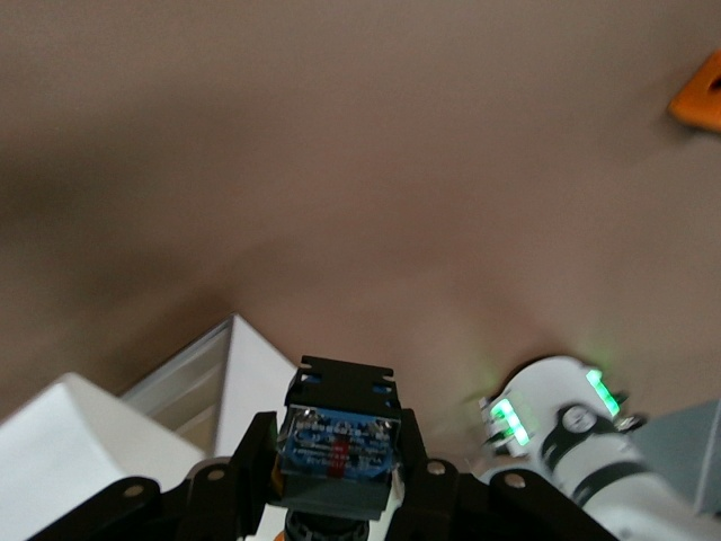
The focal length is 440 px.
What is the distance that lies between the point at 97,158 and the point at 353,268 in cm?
30.7

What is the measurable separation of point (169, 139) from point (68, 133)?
9.5 centimetres

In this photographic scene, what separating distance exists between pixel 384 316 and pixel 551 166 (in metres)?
0.29

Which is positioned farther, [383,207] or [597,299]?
[597,299]

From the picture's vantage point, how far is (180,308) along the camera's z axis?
0.55 m

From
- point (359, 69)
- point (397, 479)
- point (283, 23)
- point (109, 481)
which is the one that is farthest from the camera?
point (359, 69)

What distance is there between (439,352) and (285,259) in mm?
280

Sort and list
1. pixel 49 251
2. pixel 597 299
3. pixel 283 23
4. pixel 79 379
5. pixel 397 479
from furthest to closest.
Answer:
pixel 597 299 → pixel 49 251 → pixel 283 23 → pixel 79 379 → pixel 397 479

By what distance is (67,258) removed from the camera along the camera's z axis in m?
0.49

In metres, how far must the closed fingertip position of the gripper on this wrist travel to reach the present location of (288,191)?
0.37

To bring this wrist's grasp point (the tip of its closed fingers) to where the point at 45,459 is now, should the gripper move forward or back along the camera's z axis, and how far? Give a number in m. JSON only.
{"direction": "forward", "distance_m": 0.189}

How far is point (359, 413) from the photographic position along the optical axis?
127mm

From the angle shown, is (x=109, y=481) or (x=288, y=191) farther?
(x=288, y=191)

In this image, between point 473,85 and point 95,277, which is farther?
point 95,277

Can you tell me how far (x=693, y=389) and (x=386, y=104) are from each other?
787 mm

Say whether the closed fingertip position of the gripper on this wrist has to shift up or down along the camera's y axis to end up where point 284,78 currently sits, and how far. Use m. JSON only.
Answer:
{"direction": "up", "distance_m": 0.254}

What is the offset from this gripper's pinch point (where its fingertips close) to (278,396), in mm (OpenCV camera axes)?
(-91, 90, 361)

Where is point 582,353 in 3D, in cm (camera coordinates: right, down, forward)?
(35.9, 13.2, 70.8)

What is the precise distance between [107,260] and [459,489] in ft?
1.68

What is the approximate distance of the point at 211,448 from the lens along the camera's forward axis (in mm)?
376

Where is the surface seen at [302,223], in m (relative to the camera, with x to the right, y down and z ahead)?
(-0.072, -0.057, 0.517)

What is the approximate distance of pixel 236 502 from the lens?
10.0cm

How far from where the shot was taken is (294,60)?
1.400 ft

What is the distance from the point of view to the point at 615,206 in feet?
1.87

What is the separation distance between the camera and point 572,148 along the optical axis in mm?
518

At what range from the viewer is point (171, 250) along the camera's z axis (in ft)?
1.67

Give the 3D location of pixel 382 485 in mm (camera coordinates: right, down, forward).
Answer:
(6, 63, 128)
